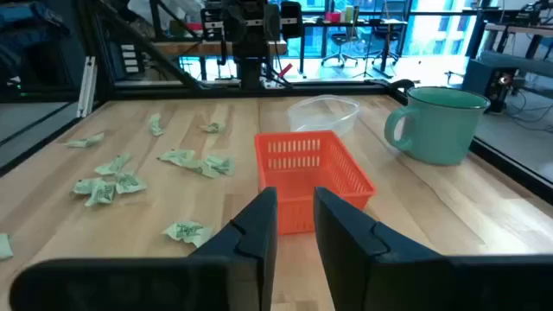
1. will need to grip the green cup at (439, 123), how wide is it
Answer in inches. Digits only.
4.1
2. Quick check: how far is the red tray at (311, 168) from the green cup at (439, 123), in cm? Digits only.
19.1
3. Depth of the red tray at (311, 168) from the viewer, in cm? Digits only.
41.0
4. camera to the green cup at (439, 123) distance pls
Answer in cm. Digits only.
39.6
